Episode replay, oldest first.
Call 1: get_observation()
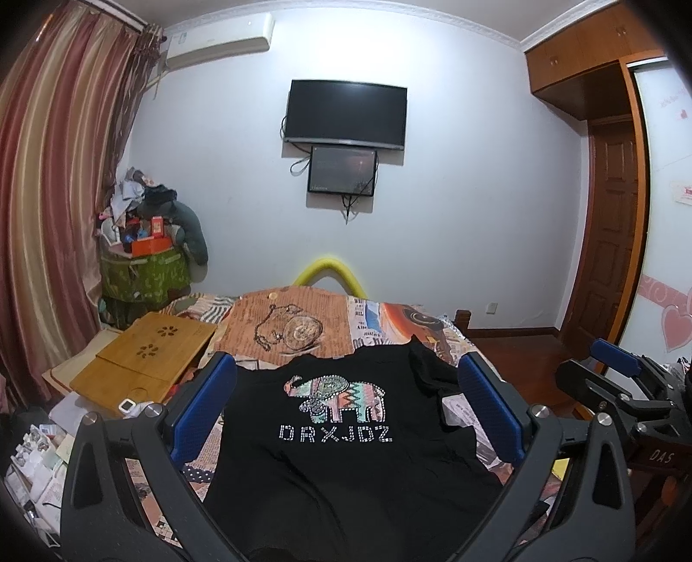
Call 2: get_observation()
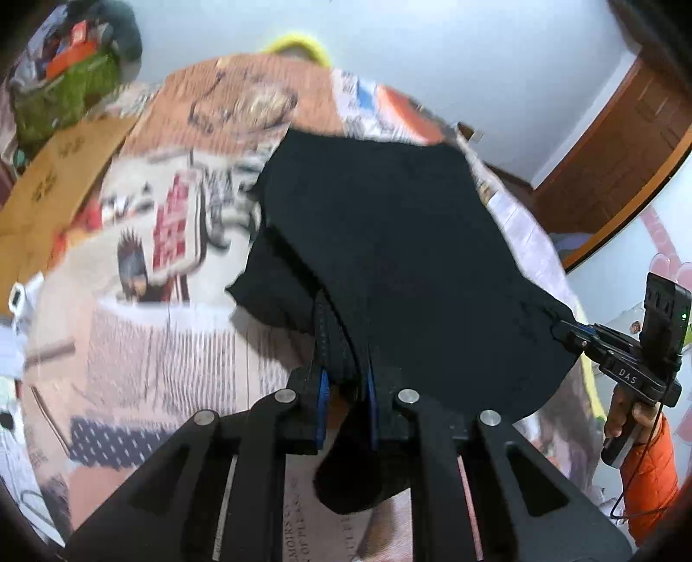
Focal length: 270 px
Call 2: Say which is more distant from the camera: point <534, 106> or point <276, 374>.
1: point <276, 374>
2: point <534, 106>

2

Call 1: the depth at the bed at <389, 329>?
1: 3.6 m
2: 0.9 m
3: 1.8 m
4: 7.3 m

2

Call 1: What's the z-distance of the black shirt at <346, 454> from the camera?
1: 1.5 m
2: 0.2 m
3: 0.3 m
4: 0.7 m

3

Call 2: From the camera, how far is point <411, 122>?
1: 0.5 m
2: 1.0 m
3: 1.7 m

1

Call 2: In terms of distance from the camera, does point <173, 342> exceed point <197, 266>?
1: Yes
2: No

2

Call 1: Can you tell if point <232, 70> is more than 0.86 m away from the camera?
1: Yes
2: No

1

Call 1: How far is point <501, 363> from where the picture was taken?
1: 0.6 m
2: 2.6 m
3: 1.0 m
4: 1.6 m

4

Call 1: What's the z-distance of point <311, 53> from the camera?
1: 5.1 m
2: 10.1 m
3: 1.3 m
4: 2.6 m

3

